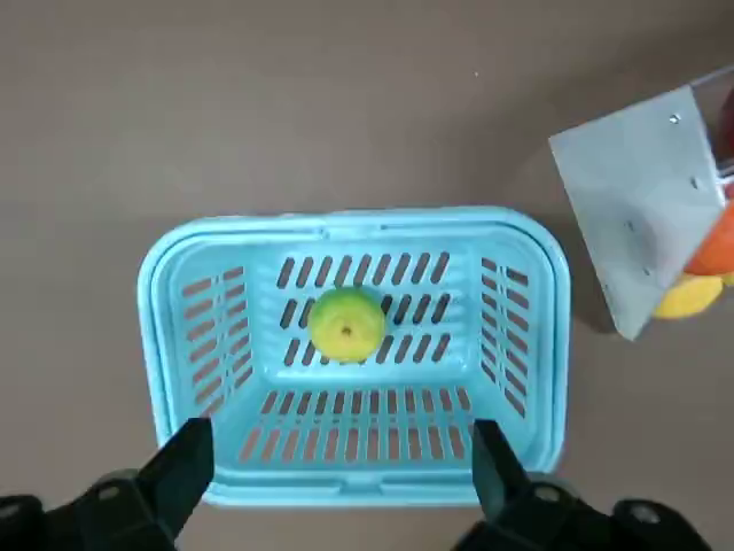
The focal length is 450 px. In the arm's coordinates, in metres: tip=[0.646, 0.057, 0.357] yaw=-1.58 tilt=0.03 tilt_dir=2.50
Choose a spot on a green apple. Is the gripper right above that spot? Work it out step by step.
Green apple: at (346, 325)
Spot straight below the gripper: (372, 279)
Offset right in the picture ≈ -0.024 m
Offset up in the picture ≈ -0.037 m
Picture right, in the arm's axes = (cos(yaw), sin(yaw)) = (cos(-1.58), sin(-1.58)) = (-0.009, -1.000)
Picture up, in the arm's axes = (-sin(yaw), cos(yaw)) = (1.000, -0.009)
Move = offset right × picture right + offset up × picture up = -0.024 × (-0.009, -1.000) + (-0.037) × (1.000, -0.009) = (-0.037, 0.024) m
Target = tip + move = (0.646, 0.057) + (-0.037, 0.024) = (0.609, 0.081) m
Length of the move = √((-0.037)² + 0.024²) = 0.044 m
Lined up (within 0.02 m)? 0.044 ≥ 0.02, so no
